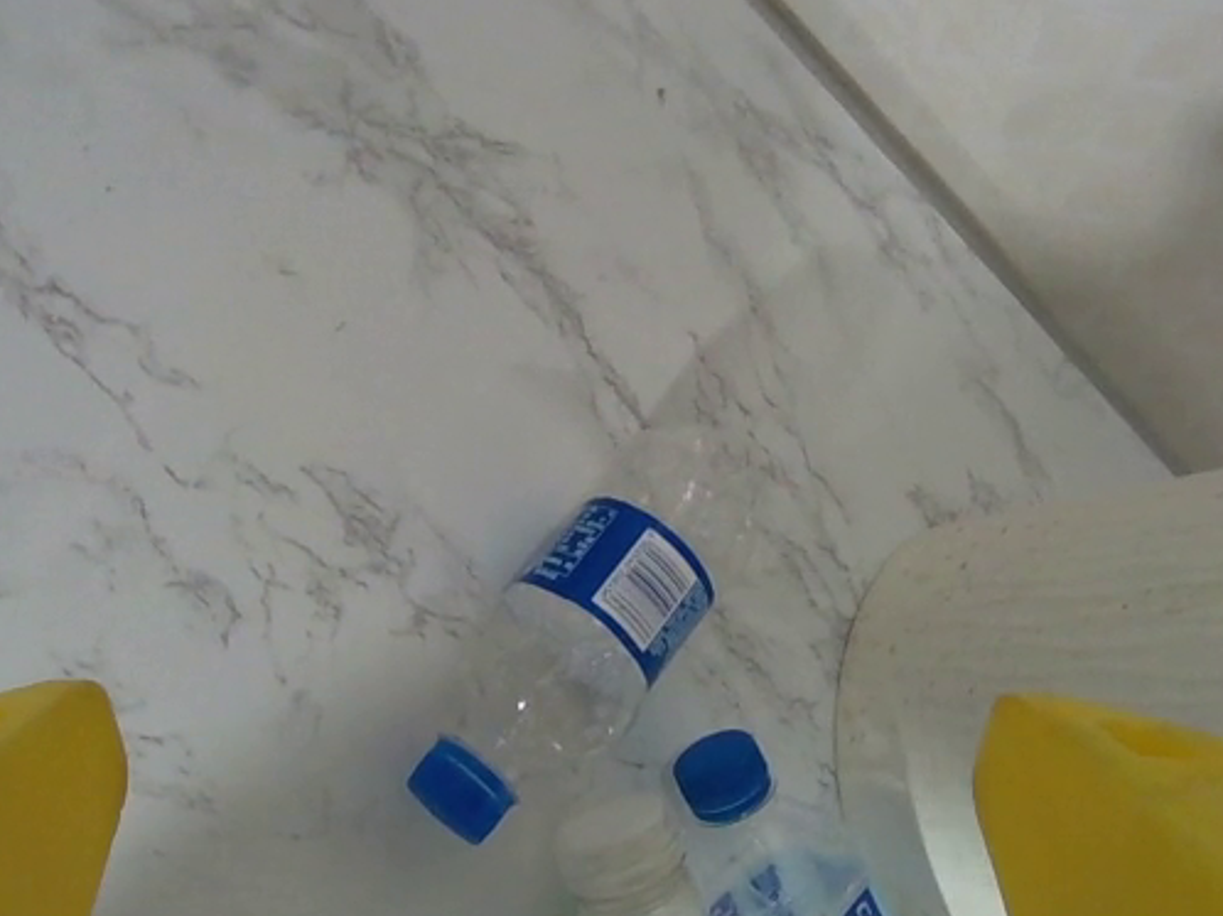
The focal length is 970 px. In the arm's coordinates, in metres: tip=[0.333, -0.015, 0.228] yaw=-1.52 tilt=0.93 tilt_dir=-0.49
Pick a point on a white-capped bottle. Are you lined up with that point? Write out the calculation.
White-capped bottle: at (617, 873)
Going straight down, the gripper lands at: (112, 692)
Gap right in the image ≈ 0.147 m
Gap up in the image ≈ -0.054 m
Image right, in the arm's axes = (cos(yaw), sin(yaw)) = (cos(-1.52), sin(-1.52)) = (0.051, -0.999)
Image up, in the arm's axes = (-sin(yaw), cos(yaw)) = (0.999, 0.051)
Move = gap right × image right + gap up × image up = 0.147 × (0.051, -0.999) + (-0.054) × (0.999, 0.051) = (-0.046, -0.150) m
Goal = tip + move = (0.333, -0.015) + (-0.046, -0.150) = (0.287, -0.165) m
Length of the move = √((-0.046)² + (-0.150)²) = 0.157 m
Lined up (within 0.02 m)? 0.157 ≥ 0.02, so no
